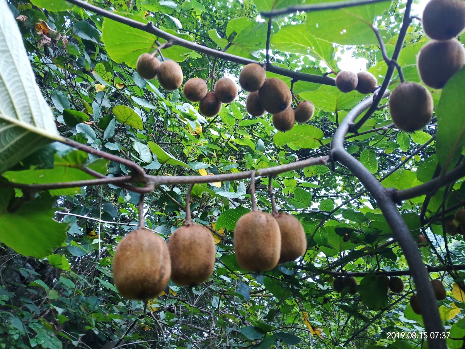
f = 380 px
Does the camera see the green leaf at x=164, y=156 at a greater distance than point x=159, y=258? Answer in JSON.
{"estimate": true}

Depth reading at the small unripe fruit at x=411, y=106, in millimetres? Answer in JSON.
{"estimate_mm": 359}

The brown fuzzy kiwi fruit at x=141, y=265 — depth, in millimetres? Answer in JSON.
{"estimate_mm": 278}

